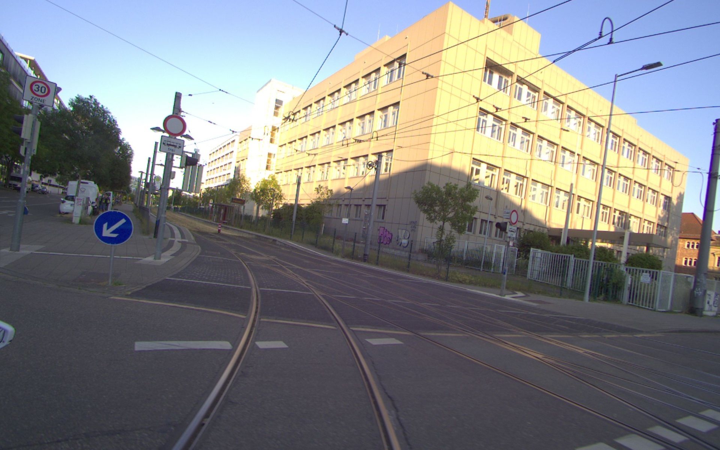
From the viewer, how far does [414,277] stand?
63.5 ft

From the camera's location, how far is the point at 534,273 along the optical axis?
23.8m

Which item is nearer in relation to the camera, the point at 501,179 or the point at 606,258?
the point at 606,258

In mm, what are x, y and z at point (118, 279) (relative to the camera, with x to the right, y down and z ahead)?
(-4509, 795, 6870)

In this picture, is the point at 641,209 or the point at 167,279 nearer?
the point at 167,279

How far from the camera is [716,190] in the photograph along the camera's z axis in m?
19.1

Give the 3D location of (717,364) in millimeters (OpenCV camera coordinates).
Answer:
(7697, 2687, 7994)

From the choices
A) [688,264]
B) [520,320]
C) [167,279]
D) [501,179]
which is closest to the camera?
[167,279]

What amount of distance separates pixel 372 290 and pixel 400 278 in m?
5.92

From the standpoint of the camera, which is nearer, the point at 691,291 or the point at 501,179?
the point at 691,291

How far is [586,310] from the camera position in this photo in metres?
14.4

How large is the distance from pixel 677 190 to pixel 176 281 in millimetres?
77319

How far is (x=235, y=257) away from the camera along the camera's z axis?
624 inches

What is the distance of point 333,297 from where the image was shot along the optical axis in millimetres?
9256

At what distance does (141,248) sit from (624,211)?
5828 centimetres

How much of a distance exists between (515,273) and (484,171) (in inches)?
480

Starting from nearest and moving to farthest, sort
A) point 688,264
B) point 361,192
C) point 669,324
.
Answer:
point 669,324 → point 361,192 → point 688,264

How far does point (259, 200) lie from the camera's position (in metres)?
43.1

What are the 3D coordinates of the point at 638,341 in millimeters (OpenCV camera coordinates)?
(7066, 2597, 9430)

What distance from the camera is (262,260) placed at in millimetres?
16262

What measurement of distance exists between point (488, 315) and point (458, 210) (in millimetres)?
10158

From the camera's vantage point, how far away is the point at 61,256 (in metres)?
9.63

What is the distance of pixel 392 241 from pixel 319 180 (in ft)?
65.5
